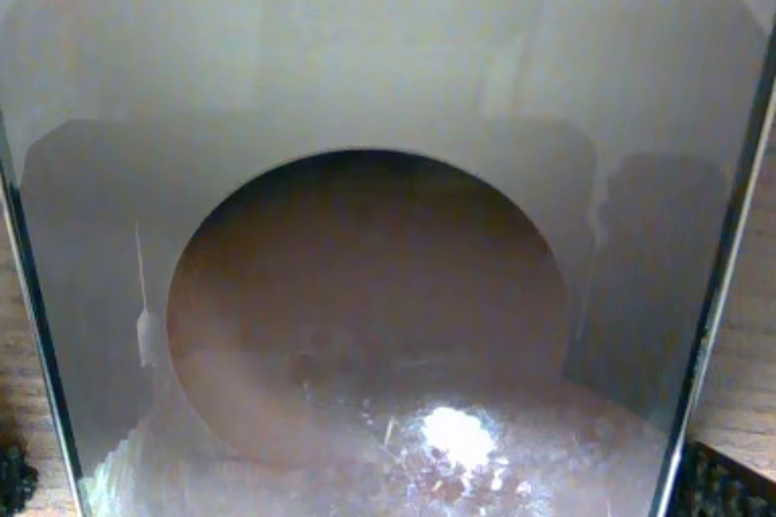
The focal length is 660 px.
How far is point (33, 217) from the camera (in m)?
0.075
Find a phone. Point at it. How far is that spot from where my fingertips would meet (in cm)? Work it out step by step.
Where the fingertips would meet: pixel (329, 479), depth ≈ 9.5 cm
Phone: pixel (377, 104), depth ≈ 6.9 cm
Ahead = object depth - fingertip depth = 6.9 - 9.5 = -2.6 cm
Right of the fingertips ≈ 0.5 cm
Down from the fingertips ≈ -4.8 cm
Total distance = √(ahead² + right² + down²) = √((-2.6)² + 0.5² + (-4.8)²) = 5.5 cm
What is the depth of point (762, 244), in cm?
7.9
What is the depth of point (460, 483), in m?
0.089
